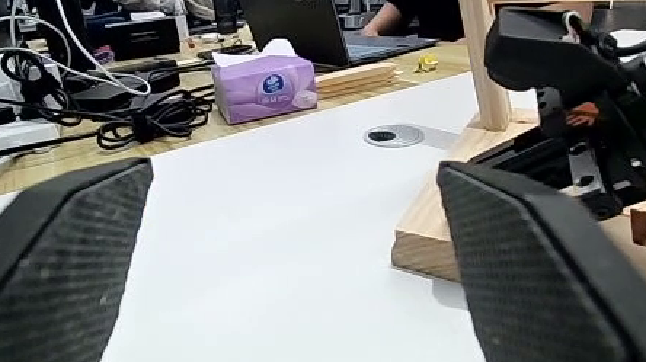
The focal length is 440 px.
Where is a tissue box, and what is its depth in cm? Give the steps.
Pixel: (264, 86)
Edge pixels: (216, 91), (314, 81)
Size in the image = √((314 − 216)² + (91 − 81)²) = 99 px
Actual size ≈ 12.7 cm
Distance = focal length × actual size ÷ size in the image = 440 × 12.7 ÷ 99 = 56.4 cm
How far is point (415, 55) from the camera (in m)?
0.904
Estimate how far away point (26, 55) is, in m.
0.569
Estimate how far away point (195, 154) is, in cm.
47.1
